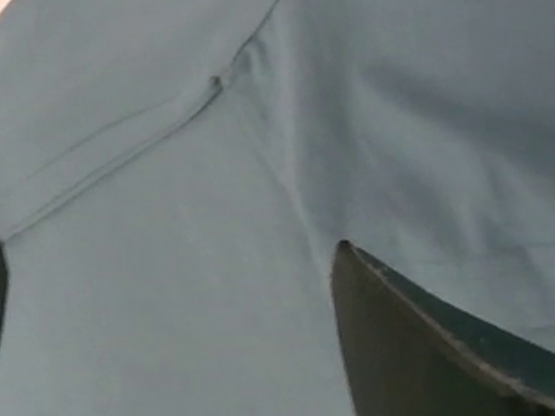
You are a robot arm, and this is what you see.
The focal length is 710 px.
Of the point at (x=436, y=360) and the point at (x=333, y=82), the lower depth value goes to the point at (x=436, y=360).
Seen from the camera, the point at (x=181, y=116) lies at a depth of 31.5 centimetres.
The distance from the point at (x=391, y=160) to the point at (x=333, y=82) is 3.6 centimetres.
